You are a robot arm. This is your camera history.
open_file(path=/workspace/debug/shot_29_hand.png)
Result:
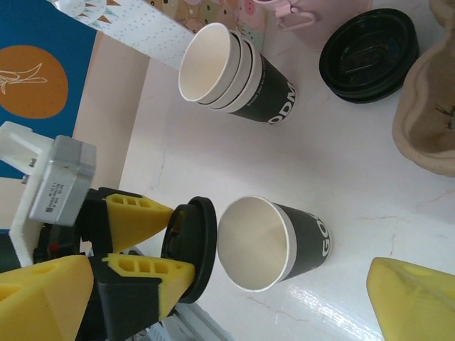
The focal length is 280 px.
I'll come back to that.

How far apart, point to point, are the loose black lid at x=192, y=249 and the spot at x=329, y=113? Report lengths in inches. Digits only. 9.4
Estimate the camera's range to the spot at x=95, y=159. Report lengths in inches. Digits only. 6.5
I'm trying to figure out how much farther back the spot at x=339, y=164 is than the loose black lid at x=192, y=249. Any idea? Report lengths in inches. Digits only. 4.4
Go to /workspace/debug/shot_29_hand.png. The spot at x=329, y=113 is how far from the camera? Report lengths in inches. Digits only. 13.4
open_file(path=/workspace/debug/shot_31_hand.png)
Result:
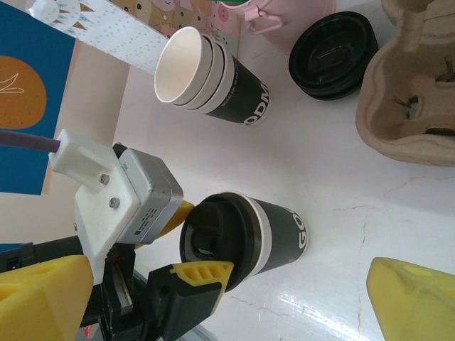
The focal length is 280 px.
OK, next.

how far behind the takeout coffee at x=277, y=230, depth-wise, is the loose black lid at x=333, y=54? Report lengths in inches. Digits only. 1.9
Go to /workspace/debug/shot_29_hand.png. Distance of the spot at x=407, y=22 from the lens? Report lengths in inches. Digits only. 10.0
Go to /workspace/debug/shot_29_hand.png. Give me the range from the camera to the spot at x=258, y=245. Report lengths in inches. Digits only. 11.3
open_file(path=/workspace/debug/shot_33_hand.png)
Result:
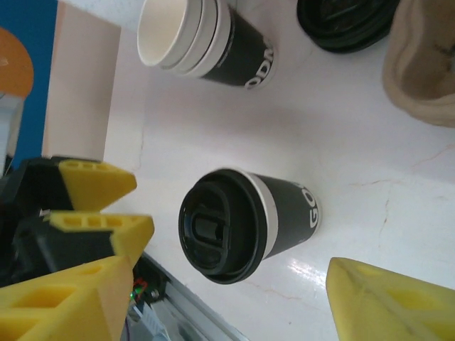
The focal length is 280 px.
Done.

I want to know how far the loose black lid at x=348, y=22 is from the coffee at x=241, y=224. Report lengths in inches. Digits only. 8.0
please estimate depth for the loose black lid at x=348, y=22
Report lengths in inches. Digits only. 9.7
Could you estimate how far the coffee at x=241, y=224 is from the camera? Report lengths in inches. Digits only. 7.8
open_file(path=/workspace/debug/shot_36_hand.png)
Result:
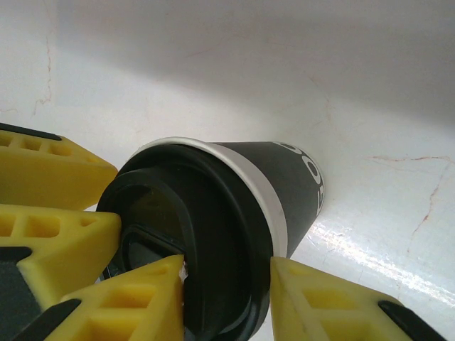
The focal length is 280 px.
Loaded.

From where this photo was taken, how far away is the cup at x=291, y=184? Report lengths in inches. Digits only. 5.1
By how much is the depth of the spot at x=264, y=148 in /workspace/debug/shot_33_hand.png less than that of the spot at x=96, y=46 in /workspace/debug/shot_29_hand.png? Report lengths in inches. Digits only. 14.3
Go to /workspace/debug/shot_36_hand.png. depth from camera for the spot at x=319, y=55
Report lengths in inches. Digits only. 7.0
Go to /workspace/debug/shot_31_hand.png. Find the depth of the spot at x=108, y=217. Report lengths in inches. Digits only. 5.7
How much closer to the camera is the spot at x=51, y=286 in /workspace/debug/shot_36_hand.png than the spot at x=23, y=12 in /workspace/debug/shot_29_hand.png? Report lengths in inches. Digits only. 20.2
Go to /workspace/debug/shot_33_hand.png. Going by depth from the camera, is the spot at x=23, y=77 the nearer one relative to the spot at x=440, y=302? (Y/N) N
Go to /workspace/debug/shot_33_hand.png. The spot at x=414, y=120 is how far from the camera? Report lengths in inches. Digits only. 9.0
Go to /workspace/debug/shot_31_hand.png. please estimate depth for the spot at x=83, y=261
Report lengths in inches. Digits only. 3.5
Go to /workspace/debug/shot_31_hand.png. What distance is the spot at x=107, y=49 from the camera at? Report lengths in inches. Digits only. 15.6
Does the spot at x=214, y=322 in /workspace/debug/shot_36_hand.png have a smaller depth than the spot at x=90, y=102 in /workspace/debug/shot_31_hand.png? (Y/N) Y
